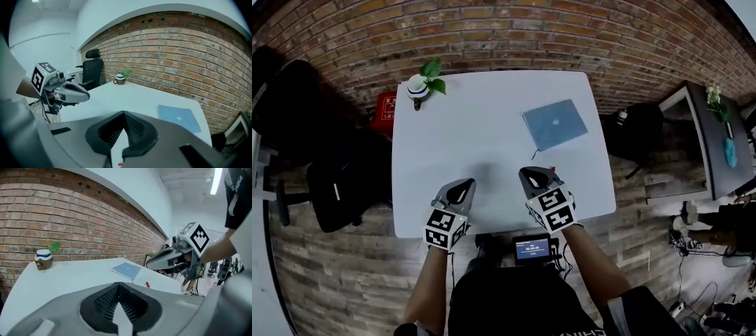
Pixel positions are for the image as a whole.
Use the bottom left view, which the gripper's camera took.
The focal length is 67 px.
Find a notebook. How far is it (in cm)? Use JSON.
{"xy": [126, 270], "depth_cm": 44.6}
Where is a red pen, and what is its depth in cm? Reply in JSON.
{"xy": [148, 285], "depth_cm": 31.2}
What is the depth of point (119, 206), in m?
0.724
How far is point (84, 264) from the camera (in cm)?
42.0
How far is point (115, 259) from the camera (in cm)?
65.1
